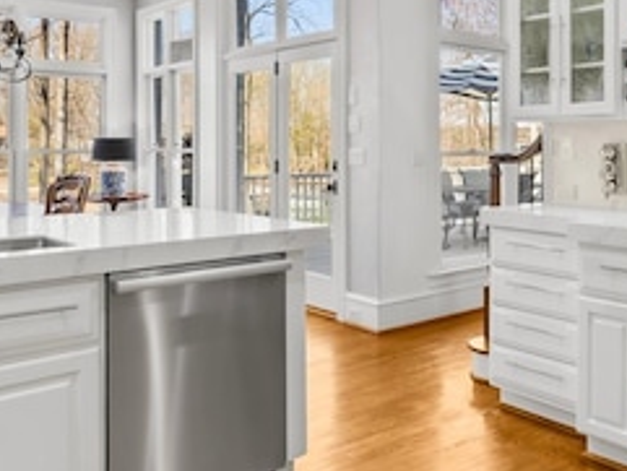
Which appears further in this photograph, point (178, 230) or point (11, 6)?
point (11, 6)

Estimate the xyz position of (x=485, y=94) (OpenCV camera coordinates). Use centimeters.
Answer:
(133, -109, 577)

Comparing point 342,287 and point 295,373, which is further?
point 342,287

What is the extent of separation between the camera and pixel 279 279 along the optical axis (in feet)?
9.23

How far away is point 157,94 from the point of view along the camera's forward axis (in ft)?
27.2

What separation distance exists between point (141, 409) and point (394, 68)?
327 centimetres

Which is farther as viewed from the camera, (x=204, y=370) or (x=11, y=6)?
(x=11, y=6)

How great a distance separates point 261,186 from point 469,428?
353 centimetres

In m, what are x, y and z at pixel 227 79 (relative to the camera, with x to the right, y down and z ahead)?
(-0.70, -1.36, 6.81)

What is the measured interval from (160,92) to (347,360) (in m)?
4.63

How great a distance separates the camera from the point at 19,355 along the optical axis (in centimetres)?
234

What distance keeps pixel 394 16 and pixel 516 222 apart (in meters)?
2.26

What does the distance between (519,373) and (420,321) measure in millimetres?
1971

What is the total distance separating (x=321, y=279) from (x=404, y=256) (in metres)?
0.83

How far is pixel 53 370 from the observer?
7.85ft

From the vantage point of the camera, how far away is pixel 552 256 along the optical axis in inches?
128

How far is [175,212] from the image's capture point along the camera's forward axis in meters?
3.41

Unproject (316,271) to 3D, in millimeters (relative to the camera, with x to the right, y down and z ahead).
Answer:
(54, 260, 6014)

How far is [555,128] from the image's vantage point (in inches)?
150

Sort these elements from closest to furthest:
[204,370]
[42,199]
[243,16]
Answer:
[204,370], [243,16], [42,199]

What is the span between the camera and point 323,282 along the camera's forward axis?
5875 mm

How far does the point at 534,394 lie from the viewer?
339 cm

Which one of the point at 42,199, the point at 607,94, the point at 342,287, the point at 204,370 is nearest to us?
the point at 204,370
